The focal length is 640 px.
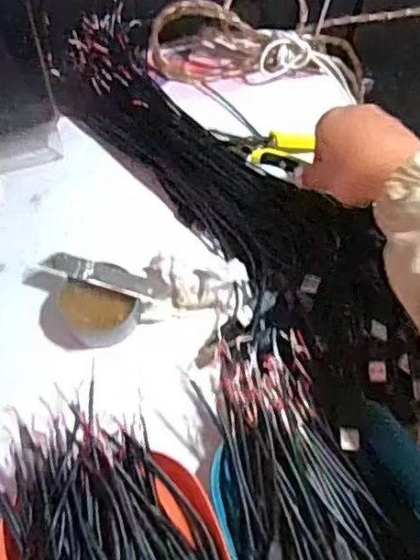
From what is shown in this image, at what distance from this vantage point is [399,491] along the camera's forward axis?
42.6cm

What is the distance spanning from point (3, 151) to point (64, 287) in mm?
171

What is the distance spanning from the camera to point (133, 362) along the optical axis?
1.597 ft

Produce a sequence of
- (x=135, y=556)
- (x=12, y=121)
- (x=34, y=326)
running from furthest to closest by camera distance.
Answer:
1. (x=12, y=121)
2. (x=34, y=326)
3. (x=135, y=556)

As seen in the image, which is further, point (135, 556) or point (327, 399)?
point (327, 399)

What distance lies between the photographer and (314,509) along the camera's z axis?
0.403 m

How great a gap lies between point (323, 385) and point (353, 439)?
0.050 m

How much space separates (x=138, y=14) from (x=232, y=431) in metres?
0.438

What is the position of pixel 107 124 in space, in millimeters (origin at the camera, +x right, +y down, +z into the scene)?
(-96, -146, 590)

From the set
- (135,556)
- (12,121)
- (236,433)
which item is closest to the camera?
(135,556)

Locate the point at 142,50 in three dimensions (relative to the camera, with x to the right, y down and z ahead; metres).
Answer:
(-0.071, -0.238, 0.656)

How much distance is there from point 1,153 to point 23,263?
116 mm

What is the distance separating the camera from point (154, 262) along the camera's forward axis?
1.717 feet

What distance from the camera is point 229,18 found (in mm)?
630

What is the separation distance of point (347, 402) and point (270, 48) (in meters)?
0.368

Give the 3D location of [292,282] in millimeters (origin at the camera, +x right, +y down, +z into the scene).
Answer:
(62, 2, 497)

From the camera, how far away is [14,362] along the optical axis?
1.600 feet

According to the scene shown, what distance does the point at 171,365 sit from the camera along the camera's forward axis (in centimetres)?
48.8

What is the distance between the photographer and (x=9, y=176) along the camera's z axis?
0.574 metres

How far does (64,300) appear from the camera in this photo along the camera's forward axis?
0.485m

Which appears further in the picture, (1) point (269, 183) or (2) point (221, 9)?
(2) point (221, 9)

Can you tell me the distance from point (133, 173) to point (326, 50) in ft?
0.868

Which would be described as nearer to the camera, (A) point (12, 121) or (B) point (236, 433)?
(B) point (236, 433)
